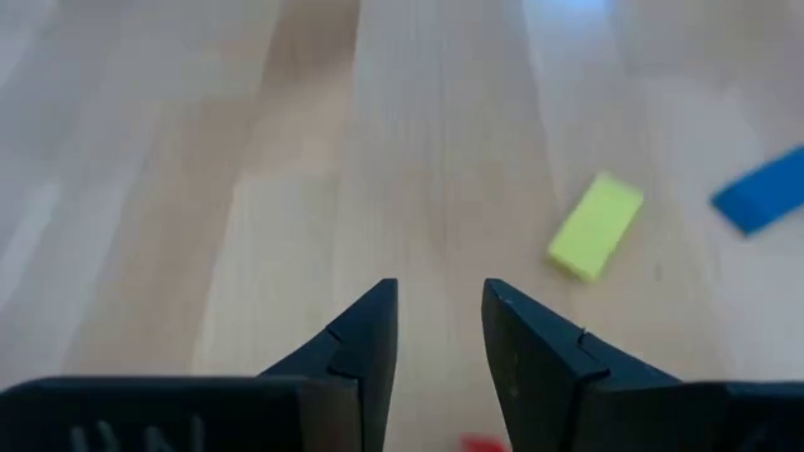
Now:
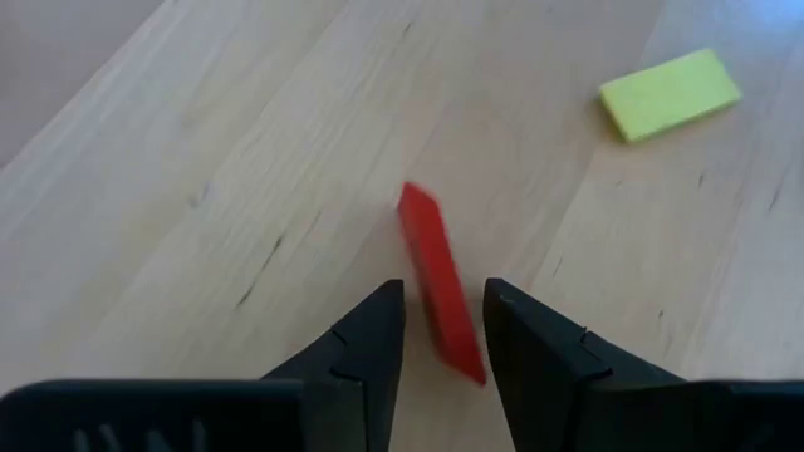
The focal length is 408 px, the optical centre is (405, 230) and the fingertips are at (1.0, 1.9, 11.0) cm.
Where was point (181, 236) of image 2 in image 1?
out of view
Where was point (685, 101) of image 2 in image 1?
[612, 227]
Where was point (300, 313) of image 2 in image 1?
out of view
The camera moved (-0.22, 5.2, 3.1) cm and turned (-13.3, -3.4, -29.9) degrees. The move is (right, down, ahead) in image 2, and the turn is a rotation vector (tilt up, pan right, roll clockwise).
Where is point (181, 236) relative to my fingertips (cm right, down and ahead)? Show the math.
Match in image 1: out of view, so can't triangulate
Estimated depth ≈ 10.5 cm
Right of the camera = (x − centre x) × depth ÷ focal length = (181 − 405) × 10.5 ÷ 408 = -5.8 cm
Down from the camera = (y − centre y) × depth ÷ focal length = (236 − 230) × 10.5 ÷ 408 = 0.2 cm
Offset = (right, down, depth) − fingertips = (-5.8, 0.2, 10.5) − (1.0, 1.9, 11.0) = (-6.8, -1.7, -0.5) cm
Would the fingertips close on that exact spot? no
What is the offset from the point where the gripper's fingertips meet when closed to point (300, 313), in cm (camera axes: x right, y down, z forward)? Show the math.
Match in image 1: out of view, so can't triangulate
Estimated depth ≈ 10.3 cm
Right of the camera = (x − centre x) × depth ÷ focal length = (300 − 405) × 10.3 ÷ 408 = -2.7 cm
Down from the camera = (y − centre y) × depth ÷ focal length = (313 − 230) × 10.3 ÷ 408 = 2.1 cm
Offset = (right, down, depth) − fingertips = (-2.7, 2.1, 10.3) − (1.0, 1.9, 11.0) = (-3.7, 0.2, -0.7) cm
Would the fingertips close on that exact spot? maybe
